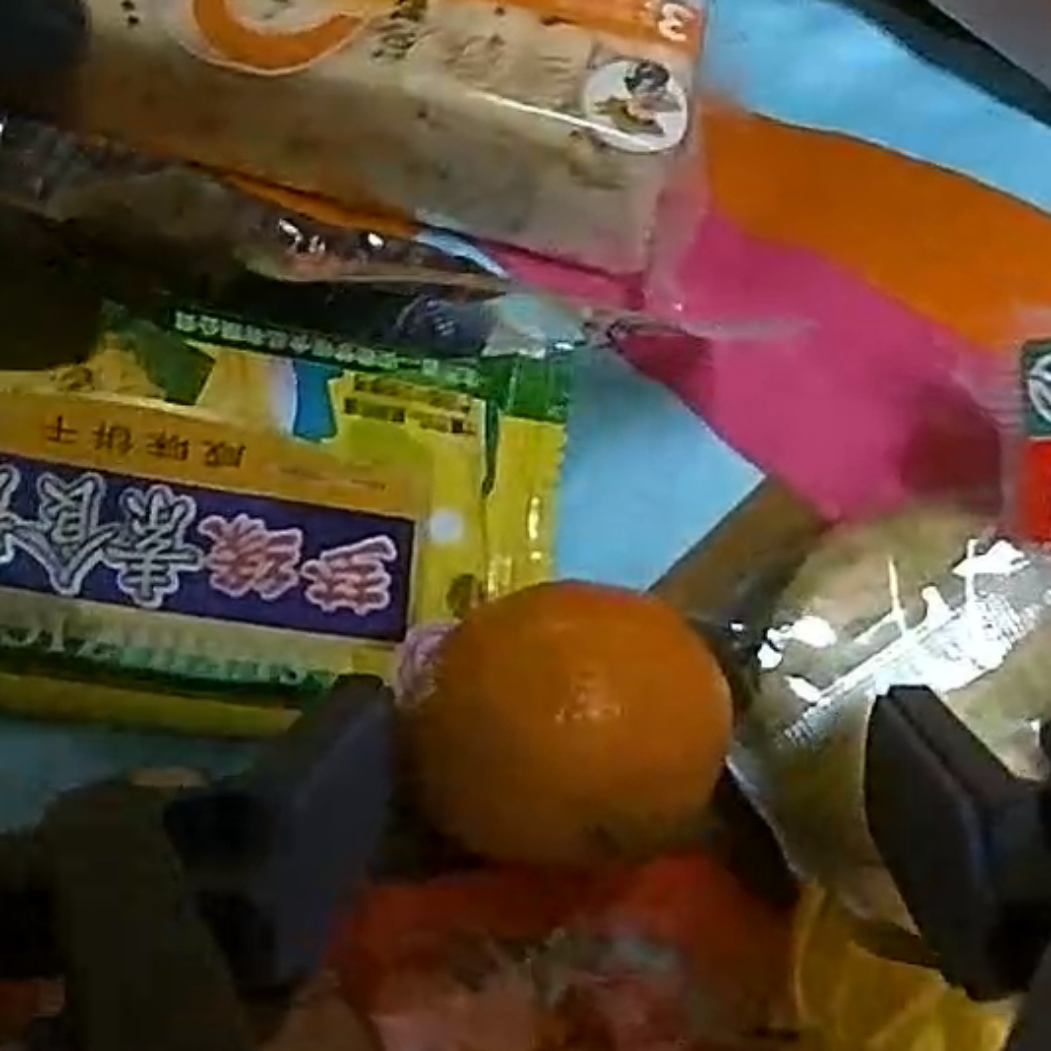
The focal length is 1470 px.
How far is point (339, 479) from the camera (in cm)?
17.0
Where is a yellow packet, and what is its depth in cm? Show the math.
Location: (213, 522)
Opposite edges: (112, 718), (148, 318)
Size in pixels = √((148 - 112)² + (718 - 318)²) = 402 px
Physical size ≈ 4.6 cm
Distance from the camera = focal length × physical size / size in pixels = 1470 × 4.6 / 402 = 16.8 cm
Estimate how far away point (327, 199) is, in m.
0.201
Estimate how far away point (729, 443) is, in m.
0.205
